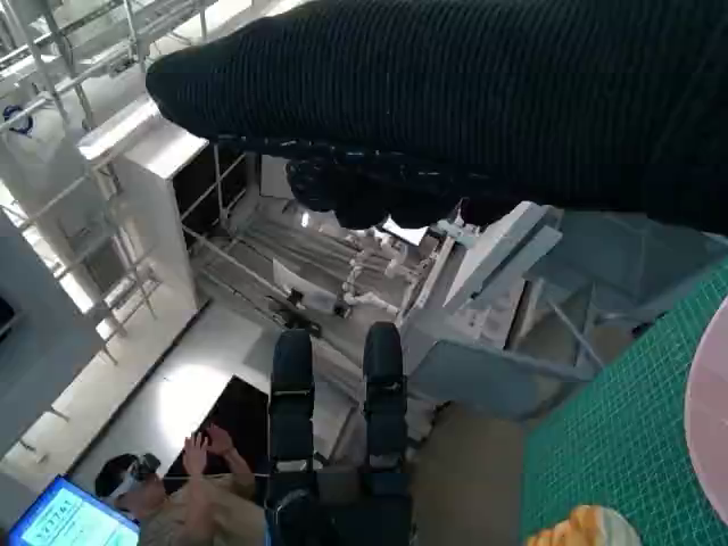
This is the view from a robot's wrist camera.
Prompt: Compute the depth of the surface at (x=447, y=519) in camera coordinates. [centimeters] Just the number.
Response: 264.5

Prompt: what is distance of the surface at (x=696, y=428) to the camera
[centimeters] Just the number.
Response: 29.8

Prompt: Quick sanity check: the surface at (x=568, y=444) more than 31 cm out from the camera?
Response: Yes

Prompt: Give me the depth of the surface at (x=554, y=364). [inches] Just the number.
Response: 47.8

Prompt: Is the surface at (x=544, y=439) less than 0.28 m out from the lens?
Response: No

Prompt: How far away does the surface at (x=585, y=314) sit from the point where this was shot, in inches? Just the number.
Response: 53.0

